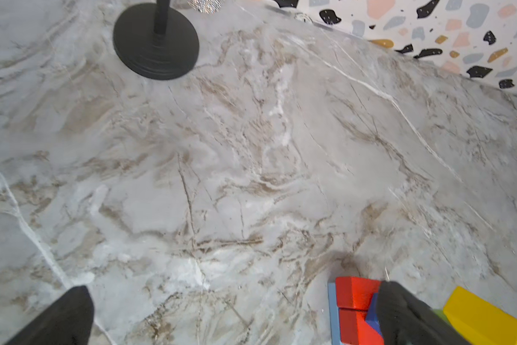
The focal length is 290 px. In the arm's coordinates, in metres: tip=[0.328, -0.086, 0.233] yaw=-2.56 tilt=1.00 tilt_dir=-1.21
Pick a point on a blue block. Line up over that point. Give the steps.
Blue block: at (331, 284)
Spot straight below the gripper: (160, 307)
Offset right in the image ≈ 0.195 m
Offset up in the image ≈ 0.019 m
Image right, in the arm's axes = (cos(yaw), sin(yaw)) = (cos(-2.56), sin(-2.56)) = (-0.836, -0.549)
Image up, in the arm's axes = (-sin(yaw), cos(yaw)) = (0.549, -0.836)
Move = offset right × image right + offset up × image up = 0.195 × (-0.836, -0.549) + 0.019 × (0.549, -0.836) = (-0.153, -0.123) m
Goal = tip + move = (0.328, -0.086) + (-0.153, -0.123) = (0.175, -0.209) m
Distance to move = √((-0.153)² + (-0.123)²) = 0.196 m
Already lined up (within 0.02 m)? 0.196 ≥ 0.02, so no
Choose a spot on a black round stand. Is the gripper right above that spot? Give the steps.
Black round stand: at (160, 57)
Spot straight below the gripper: (160, 307)
Offset right in the image ≈ -0.032 m
Offset up in the image ≈ 0.266 m
Image right, in the arm's axes = (cos(yaw), sin(yaw)) = (cos(-2.56), sin(-2.56)) = (-0.836, -0.549)
Image up, in the arm's axes = (-sin(yaw), cos(yaw)) = (0.549, -0.836)
Move = offset right × image right + offset up × image up = -0.032 × (-0.836, -0.549) + 0.266 × (0.549, -0.836) = (0.173, -0.205) m
Goal = tip + move = (0.328, -0.086) + (0.173, -0.205) = (0.501, -0.291) m
Distance to move = √(0.173² + (-0.205)²) = 0.268 m
Lined up (within 0.02 m)? 0.268 ≥ 0.02, so no
